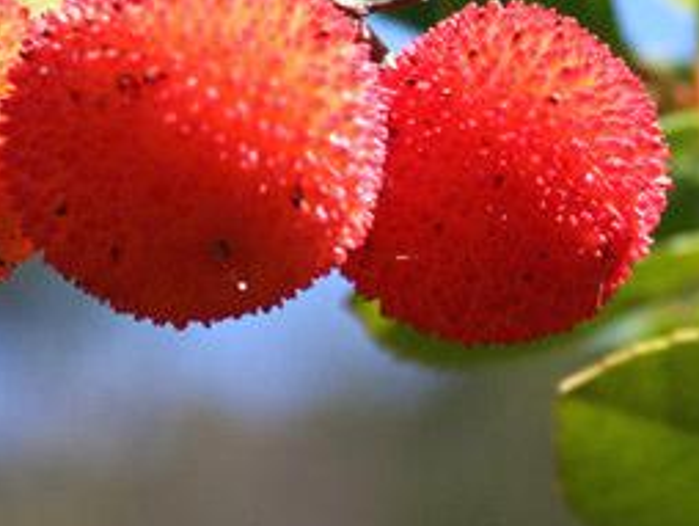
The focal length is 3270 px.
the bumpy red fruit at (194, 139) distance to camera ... 6 inches
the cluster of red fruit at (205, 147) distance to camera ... 6 inches
